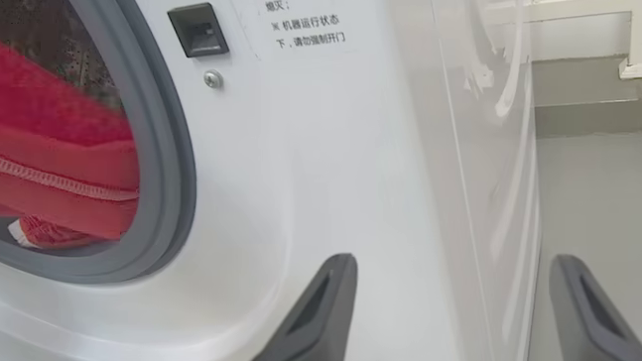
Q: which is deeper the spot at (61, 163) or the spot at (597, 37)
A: spot at (597, 37)
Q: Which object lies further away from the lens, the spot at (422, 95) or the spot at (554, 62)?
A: spot at (554, 62)
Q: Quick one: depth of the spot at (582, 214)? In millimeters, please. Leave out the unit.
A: 744
